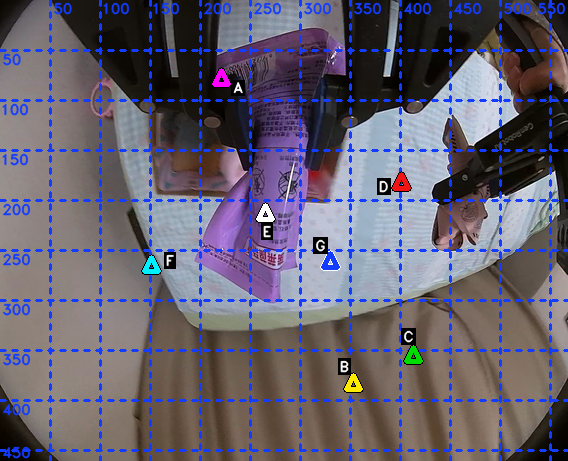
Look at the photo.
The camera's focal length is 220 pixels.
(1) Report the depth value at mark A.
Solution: 6.2 centimeters from the camera.
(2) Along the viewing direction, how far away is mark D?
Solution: Roughly 48.8 centimeters.
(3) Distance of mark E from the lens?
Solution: Mark E sits about 10.2 centimeters away.
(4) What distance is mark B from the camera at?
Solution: Its depth is about 59.6 centimeters.
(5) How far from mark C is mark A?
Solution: Approximately 96.2 centimeters.
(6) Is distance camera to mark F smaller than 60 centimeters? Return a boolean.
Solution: false
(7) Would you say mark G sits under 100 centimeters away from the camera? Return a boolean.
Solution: true
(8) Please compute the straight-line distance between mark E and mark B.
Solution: I'd say 81.0 centimeters.
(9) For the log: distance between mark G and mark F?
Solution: Close to 66.8 centimeters.
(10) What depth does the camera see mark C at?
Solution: Roughly 62.0 centimeters from the viewpoint.
